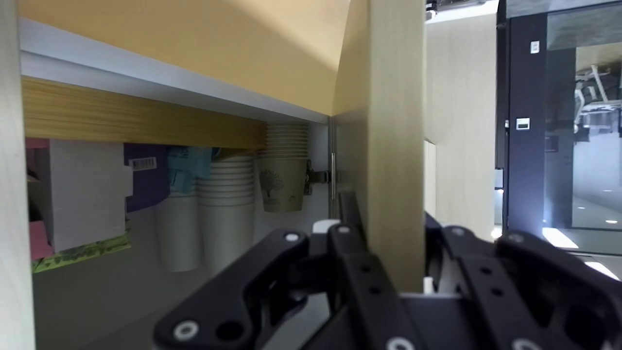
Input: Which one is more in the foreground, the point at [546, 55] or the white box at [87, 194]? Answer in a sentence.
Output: Measured from the camera, the closer of the point at [546, 55] and the white box at [87, 194] is the white box at [87, 194].
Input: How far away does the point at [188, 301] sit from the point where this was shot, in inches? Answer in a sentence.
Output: The point at [188, 301] sits 3.6 inches from the camera.
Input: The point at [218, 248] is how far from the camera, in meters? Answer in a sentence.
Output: Along the camera's viewing axis, the point at [218, 248] is 0.513 meters out.
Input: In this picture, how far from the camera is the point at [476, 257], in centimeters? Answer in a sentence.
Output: The point at [476, 257] sits 10.4 centimeters from the camera.
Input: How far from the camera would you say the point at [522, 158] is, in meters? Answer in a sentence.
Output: Measured from the camera, the point at [522, 158] is 4.471 meters away.
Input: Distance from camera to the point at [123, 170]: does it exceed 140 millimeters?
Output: yes
